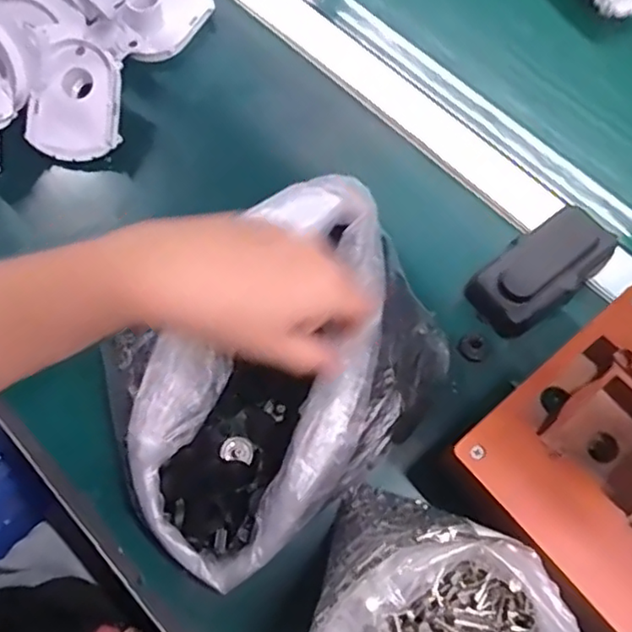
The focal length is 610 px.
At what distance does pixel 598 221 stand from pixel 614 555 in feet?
0.744

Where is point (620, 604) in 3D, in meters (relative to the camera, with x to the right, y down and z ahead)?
(0.146, 0.138, 0.291)

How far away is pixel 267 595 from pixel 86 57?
0.393m

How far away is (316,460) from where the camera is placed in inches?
12.98

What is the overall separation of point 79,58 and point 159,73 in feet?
0.221

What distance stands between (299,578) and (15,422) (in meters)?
0.202

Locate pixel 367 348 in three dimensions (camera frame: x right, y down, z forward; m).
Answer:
(0.030, 0.019, 0.353)

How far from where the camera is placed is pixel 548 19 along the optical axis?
109.1 centimetres

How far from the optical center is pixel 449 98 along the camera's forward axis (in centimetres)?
50.3

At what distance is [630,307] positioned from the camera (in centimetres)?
34.5

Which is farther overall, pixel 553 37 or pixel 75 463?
pixel 553 37

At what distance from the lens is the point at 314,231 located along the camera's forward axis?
1.194 ft

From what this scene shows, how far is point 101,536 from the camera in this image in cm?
35.9

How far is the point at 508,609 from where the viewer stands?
0.901ft

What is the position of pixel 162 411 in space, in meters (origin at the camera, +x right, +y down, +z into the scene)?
(-0.088, 0.055, 0.349)

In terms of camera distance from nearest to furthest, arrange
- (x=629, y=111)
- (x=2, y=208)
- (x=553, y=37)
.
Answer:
1. (x=2, y=208)
2. (x=629, y=111)
3. (x=553, y=37)

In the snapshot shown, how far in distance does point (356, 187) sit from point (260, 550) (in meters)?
0.216

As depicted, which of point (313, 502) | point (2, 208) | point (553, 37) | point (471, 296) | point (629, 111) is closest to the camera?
point (313, 502)

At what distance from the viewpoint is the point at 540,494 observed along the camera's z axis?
31.0cm

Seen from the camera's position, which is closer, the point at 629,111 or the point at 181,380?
the point at 181,380

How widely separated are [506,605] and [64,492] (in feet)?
0.849

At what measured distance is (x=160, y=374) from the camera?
35.4cm

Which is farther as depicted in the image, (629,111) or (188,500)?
(629,111)
